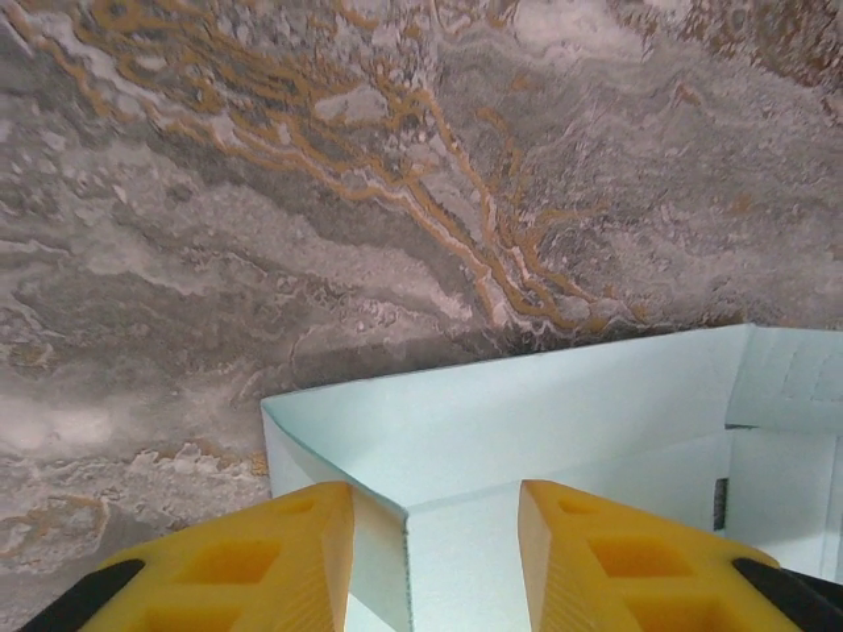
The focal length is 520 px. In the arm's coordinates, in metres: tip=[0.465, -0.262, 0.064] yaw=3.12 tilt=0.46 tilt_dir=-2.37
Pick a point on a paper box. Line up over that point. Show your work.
Paper box: at (709, 428)
Going straight down, the gripper lands at: (381, 436)
Gap right in the image ≈ 0.111 m
Gap up in the image ≈ -0.012 m
Image right, in the arm's axes = (cos(yaw), sin(yaw)) = (cos(3.12), sin(3.12)) = (-1.000, 0.022)
Image up, in the arm's axes = (-sin(yaw), cos(yaw)) = (-0.022, -1.000)
Move = gap right * image right + gap up * image up = 0.111 * (-1.000, 0.022) + (-0.012) * (-0.022, -1.000) = (-0.111, 0.014) m
Goal = tip + move = (0.465, -0.262) + (-0.111, 0.014) = (0.354, -0.248) m
Distance to move = sqrt((-0.111)^2 + 0.014^2) = 0.112 m
Lined up before the move (within 0.02 m)? 0.112 >= 0.02, so no
